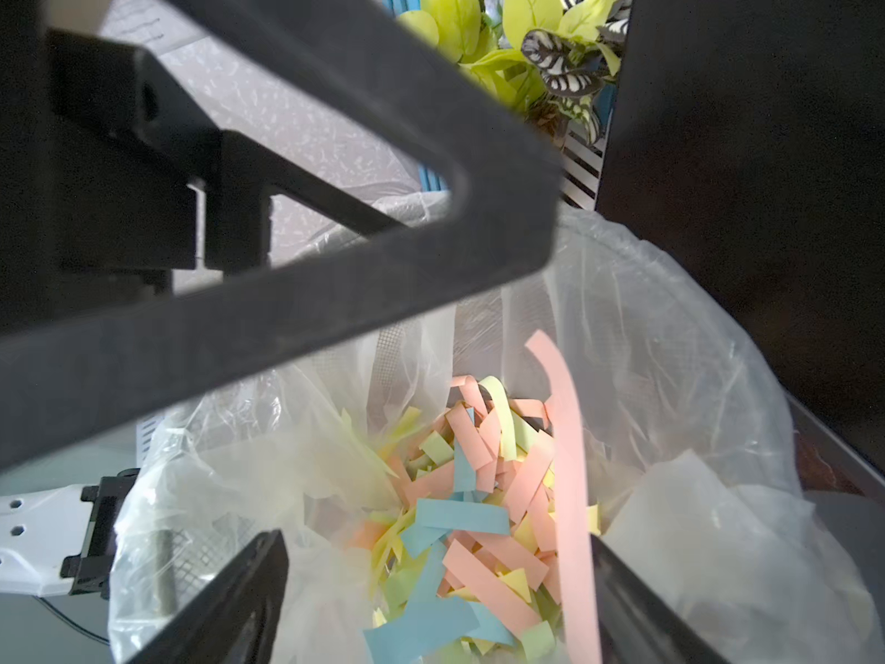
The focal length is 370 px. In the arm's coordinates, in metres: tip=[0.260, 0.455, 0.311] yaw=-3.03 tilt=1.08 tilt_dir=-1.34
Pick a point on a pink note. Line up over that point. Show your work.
Pink note: pixel (507, 549)
Going straight down, the gripper lands at: (487, 586)
Gap right in the image ≈ 0.017 m
Gap up in the image ≈ 0.022 m
Image right, in the arm's axes = (cos(yaw), sin(yaw)) = (cos(-3.03), sin(-3.03)) = (-0.994, -0.111)
Image up, in the arm's axes = (-sin(yaw), cos(yaw)) = (0.111, -0.994)
Move = gap right × image right + gap up × image up = 0.017 × (-0.994, -0.111) + 0.022 × (0.111, -0.994) = (-0.014, -0.024) m
Goal = tip + move = (0.260, 0.455) + (-0.014, -0.024) = (0.246, 0.431) m
Length of the move = √((-0.014)² + (-0.024)²) = 0.028 m
Already lined up (within 0.02 m)? 0.028 ≥ 0.02, so no
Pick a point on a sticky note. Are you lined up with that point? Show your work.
Sticky note: pixel (474, 517)
Going straight down, the gripper lands at: (487, 586)
Gap right in the image ≈ -0.007 m
Gap up in the image ≈ 0.043 m
Image right, in the arm's axes = (cos(yaw), sin(yaw)) = (cos(-3.03), sin(-3.03)) = (-0.994, -0.111)
Image up, in the arm's axes = (-sin(yaw), cos(yaw)) = (0.111, -0.994)
Move = gap right × image right + gap up × image up = -0.007 × (-0.994, -0.111) + 0.043 × (0.111, -0.994) = (0.012, -0.042) m
Goal = tip + move = (0.260, 0.455) + (0.012, -0.042) = (0.272, 0.413) m
Length of the move = √(0.012² + (-0.042)²) = 0.044 m
Lined up (within 0.02 m)? 0.044 ≥ 0.02, so no
